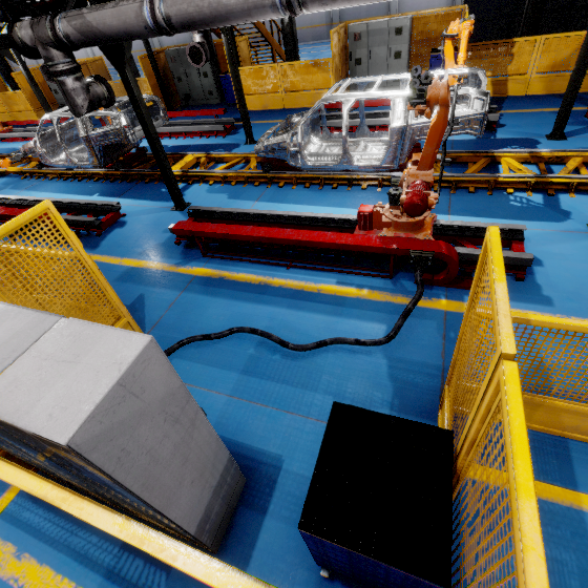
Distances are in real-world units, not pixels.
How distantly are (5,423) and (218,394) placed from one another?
8.38 ft

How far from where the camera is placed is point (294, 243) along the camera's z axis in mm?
5178

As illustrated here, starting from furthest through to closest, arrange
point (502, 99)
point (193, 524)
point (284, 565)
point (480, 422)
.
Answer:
point (502, 99) → point (284, 565) → point (193, 524) → point (480, 422)

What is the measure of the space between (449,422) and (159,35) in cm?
626

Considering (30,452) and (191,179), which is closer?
(30,452)

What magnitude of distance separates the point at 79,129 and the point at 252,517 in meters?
9.90

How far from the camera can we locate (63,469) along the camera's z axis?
237cm

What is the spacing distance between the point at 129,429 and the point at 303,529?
3.66 ft

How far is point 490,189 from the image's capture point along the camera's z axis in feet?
20.8

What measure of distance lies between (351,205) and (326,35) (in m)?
24.4

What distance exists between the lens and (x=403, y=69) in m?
11.6

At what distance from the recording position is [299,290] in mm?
5186

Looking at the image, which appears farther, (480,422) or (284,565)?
(284,565)

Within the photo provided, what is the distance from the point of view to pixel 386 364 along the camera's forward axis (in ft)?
13.2

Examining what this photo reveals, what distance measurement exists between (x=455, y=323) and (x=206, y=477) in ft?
11.0

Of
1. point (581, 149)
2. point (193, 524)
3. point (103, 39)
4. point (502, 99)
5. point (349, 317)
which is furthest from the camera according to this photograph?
point (502, 99)

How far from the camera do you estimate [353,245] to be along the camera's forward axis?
4824 mm

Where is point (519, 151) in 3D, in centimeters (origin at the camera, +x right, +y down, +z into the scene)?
(474, -300, 689)

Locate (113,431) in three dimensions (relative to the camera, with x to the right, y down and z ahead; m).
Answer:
(-0.89, 0.68, 1.71)

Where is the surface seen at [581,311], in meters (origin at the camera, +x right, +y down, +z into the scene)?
(3.57, 0.21, 4.16)

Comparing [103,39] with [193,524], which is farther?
[103,39]

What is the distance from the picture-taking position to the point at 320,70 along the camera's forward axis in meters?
11.4

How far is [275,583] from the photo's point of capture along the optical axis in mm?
2789
